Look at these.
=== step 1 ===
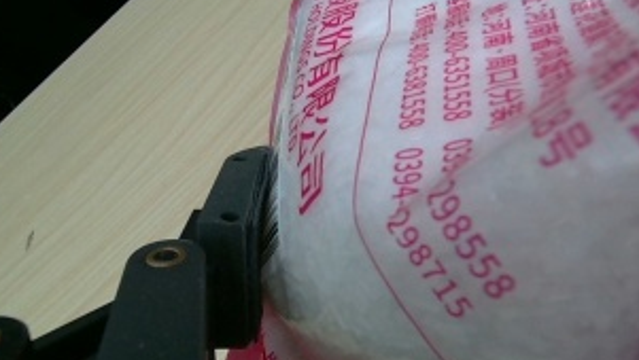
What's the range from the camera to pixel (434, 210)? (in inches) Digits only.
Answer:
2.4
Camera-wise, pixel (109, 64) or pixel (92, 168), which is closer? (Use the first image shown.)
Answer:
pixel (92, 168)
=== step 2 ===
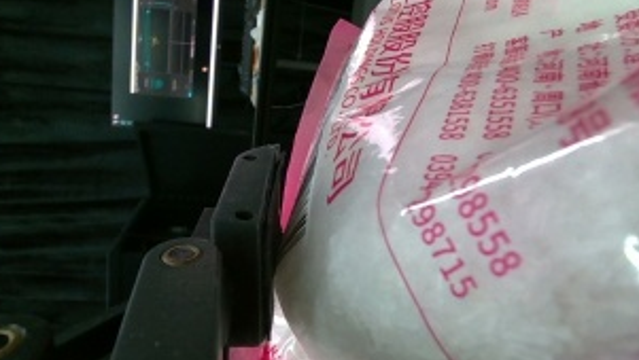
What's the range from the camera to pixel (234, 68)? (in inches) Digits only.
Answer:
73.1
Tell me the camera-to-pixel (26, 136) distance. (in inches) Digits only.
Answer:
84.4
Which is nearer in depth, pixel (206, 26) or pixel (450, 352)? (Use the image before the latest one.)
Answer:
pixel (450, 352)
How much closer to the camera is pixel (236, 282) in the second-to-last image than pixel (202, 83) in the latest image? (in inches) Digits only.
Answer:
69.4
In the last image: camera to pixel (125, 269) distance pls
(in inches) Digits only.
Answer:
66.0
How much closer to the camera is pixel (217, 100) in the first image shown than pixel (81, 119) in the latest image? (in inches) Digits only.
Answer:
73.4
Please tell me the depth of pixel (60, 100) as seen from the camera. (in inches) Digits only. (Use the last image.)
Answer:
83.6
